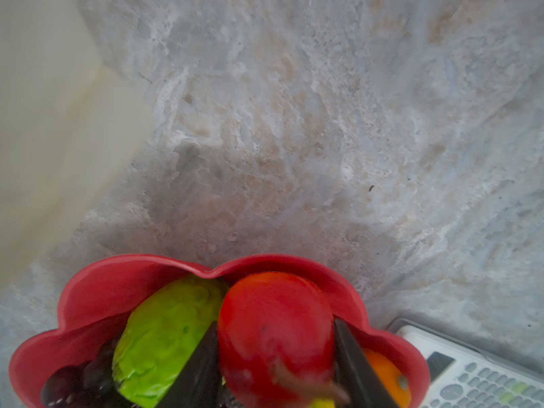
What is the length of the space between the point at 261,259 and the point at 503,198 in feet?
0.533

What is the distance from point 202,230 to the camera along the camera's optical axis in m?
0.156

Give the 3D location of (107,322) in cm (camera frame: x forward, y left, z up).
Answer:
(14.8, 10.5, -7.1)

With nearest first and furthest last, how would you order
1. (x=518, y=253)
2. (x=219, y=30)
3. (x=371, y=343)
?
(x=219, y=30) < (x=371, y=343) < (x=518, y=253)

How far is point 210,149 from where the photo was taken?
13.7 centimetres

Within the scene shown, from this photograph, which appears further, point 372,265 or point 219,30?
point 372,265

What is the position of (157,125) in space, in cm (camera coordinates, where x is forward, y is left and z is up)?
(13.2, 6.5, 4.2)

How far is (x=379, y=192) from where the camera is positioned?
14.5cm

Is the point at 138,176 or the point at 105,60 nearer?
the point at 105,60

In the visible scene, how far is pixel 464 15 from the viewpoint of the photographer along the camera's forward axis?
4.38 inches

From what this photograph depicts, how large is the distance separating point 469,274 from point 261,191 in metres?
0.164

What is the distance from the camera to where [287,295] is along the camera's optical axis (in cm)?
8.1

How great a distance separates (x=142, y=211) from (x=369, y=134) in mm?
149

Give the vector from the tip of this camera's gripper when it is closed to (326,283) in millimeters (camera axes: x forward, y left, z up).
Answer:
(18, -27, 14)

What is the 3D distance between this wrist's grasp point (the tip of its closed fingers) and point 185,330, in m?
0.046

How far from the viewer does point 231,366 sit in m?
0.074

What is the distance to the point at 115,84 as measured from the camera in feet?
0.409

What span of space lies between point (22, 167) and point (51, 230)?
0.133 ft

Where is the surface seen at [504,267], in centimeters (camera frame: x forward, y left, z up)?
(16.4, -17.0, -4.3)

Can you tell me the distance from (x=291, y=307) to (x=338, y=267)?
9.7 cm

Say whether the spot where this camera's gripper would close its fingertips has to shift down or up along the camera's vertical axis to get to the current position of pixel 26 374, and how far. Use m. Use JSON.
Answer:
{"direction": "down", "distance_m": 0.042}

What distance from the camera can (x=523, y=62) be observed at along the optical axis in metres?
0.118

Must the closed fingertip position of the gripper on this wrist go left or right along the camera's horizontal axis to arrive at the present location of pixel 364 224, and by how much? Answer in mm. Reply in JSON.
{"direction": "right", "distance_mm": 62}

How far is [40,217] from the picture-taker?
154mm

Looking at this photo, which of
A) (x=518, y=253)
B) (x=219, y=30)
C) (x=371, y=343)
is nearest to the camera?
(x=219, y=30)

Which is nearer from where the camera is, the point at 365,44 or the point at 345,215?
the point at 365,44

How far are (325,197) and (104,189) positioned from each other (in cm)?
14.0
